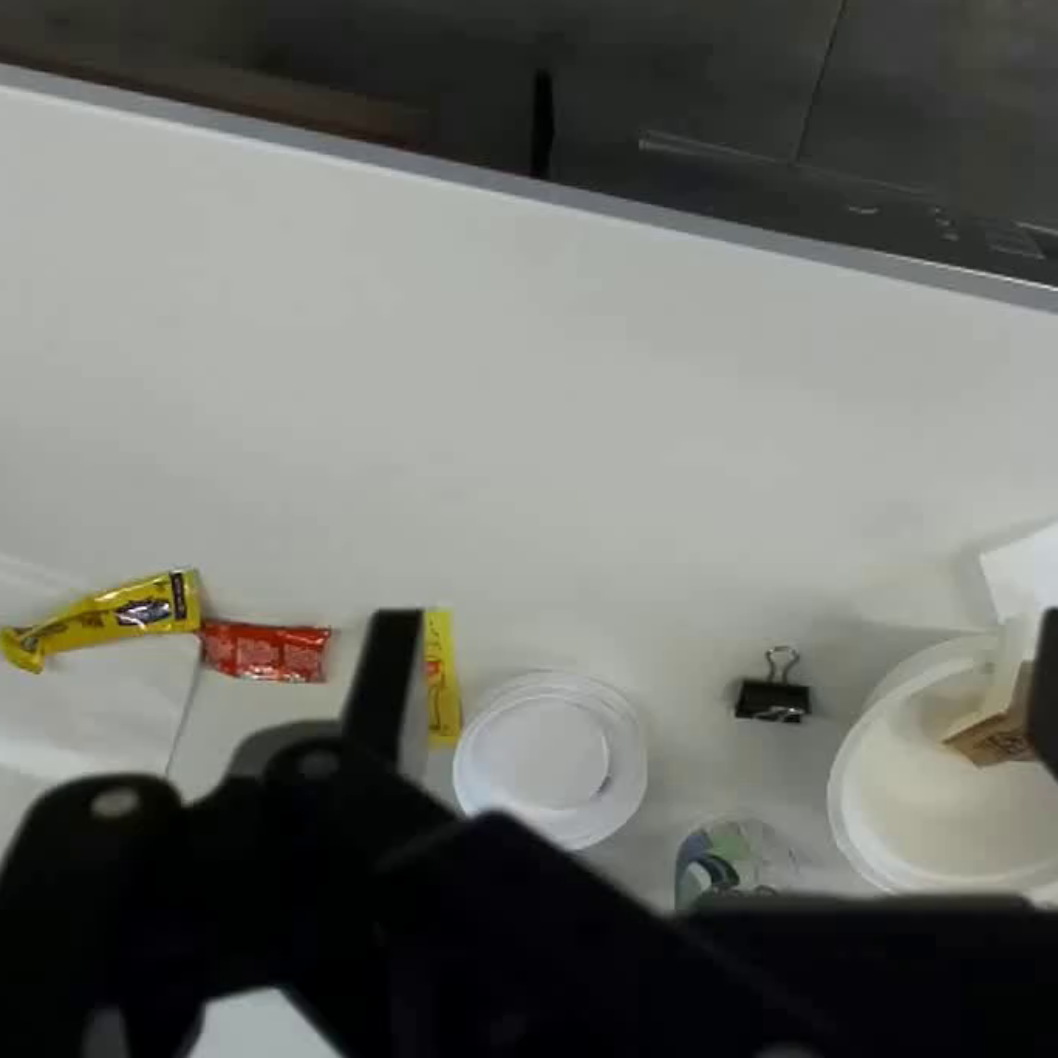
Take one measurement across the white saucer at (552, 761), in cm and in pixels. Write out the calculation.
Real span ≈ 9.4 cm
Opposite edges: (468, 722), (646, 788)
Apparent span = √((646 - 468)² + (788 - 722)²) = 190 px
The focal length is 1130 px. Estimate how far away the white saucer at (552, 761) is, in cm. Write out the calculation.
Distance = focal length · real span / apparent span = 1130 · 9.4 / 190 = 55.9 cm
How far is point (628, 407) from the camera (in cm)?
48.8
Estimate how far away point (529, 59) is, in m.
1.149
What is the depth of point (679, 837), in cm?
59.7
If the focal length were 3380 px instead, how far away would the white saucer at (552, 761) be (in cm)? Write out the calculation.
Distance = focal length · real span / apparent span = 3380 · 9.4 / 190 = 167.2 cm
